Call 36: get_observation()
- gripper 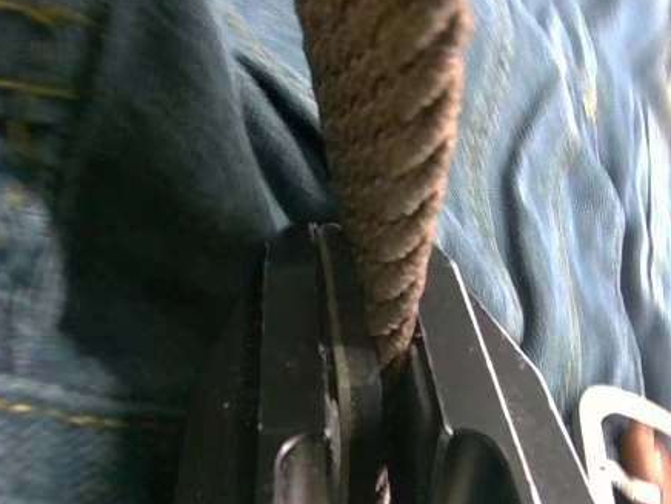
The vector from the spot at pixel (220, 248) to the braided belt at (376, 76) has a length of 4 centimeters.
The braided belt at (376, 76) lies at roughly 5 centimeters from the camera.
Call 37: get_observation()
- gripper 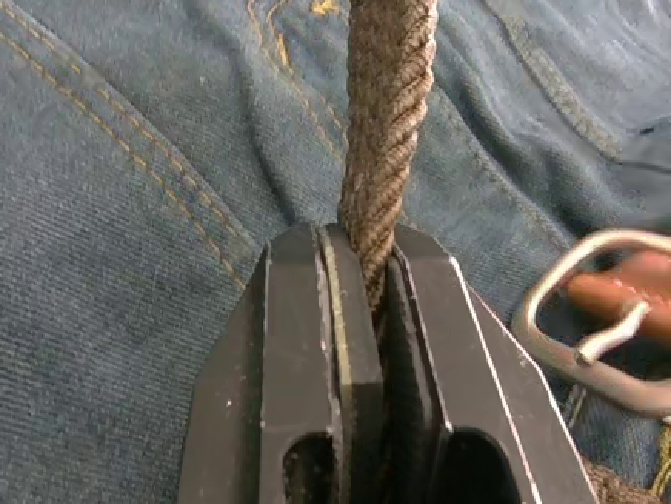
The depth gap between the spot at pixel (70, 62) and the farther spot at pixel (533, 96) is 7 centimeters.
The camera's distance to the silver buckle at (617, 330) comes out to 13 centimeters.
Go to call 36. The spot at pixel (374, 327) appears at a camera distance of 7 centimeters.
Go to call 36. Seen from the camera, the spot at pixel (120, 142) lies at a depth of 8 centimeters.
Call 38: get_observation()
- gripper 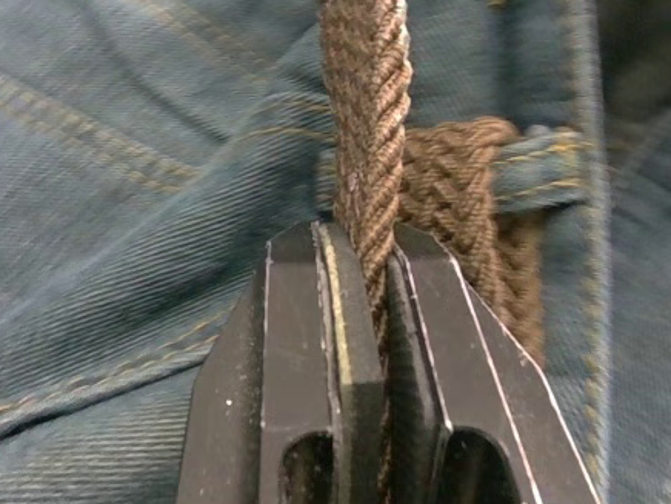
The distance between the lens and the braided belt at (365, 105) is 8 centimeters.
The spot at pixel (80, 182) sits 14 centimeters from the camera.
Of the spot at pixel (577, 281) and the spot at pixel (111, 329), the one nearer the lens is the spot at pixel (577, 281).
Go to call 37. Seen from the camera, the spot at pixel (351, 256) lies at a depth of 8 centimeters.
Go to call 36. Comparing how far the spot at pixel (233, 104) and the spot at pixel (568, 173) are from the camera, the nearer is the spot at pixel (233, 104).
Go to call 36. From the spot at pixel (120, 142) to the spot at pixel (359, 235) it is 4 centimeters.
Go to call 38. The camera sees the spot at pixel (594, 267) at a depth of 10 centimeters.
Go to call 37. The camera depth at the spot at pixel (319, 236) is 8 centimeters.
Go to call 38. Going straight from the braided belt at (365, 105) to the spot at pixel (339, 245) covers 2 centimeters.
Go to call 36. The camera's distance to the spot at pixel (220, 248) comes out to 9 centimeters.
